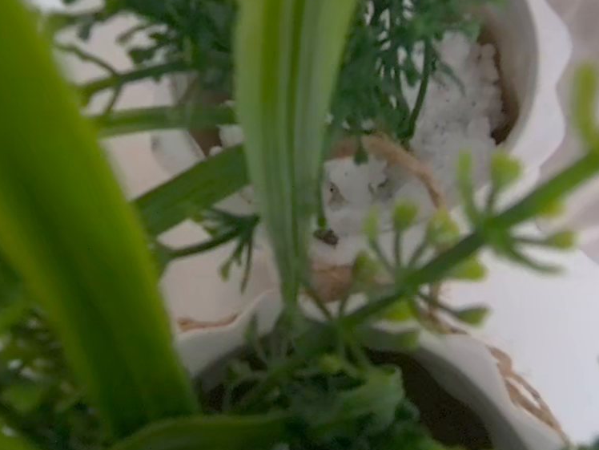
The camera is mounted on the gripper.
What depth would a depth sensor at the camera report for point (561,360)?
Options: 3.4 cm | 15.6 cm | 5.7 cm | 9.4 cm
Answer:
15.6 cm
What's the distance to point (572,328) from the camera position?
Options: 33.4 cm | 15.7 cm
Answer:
15.7 cm
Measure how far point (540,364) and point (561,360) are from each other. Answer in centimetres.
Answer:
0.6 cm
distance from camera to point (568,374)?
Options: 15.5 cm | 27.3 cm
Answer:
15.5 cm
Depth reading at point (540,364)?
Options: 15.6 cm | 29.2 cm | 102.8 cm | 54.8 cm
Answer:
15.6 cm
